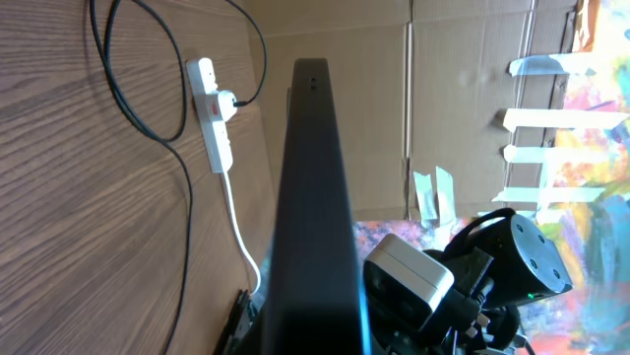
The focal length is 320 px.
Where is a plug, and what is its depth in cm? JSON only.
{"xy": [215, 102], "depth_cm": 54.5}
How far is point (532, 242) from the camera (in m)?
0.231
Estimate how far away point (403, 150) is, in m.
0.981
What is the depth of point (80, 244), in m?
0.309
